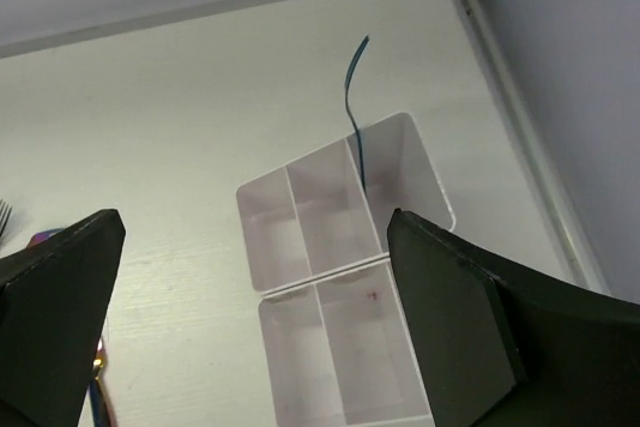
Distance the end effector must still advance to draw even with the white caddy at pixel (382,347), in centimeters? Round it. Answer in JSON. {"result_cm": 5}
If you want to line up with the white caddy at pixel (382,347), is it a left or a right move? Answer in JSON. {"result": "right"}
